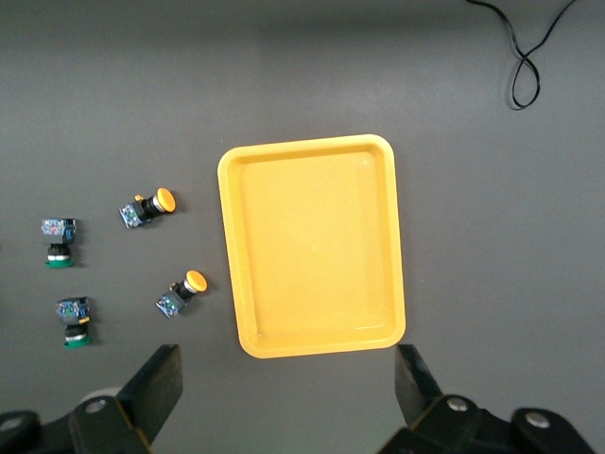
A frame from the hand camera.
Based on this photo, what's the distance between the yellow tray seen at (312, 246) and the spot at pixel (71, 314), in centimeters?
40.8 centimeters

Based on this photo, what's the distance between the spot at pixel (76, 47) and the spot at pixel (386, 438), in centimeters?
81.5 centimeters

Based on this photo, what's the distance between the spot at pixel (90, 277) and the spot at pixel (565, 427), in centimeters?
66.5 centimeters

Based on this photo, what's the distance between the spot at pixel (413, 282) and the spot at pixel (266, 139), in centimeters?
32.9 centimeters

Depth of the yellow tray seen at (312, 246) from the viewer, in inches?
23.3 inches

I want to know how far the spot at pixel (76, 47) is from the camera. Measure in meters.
0.559 meters

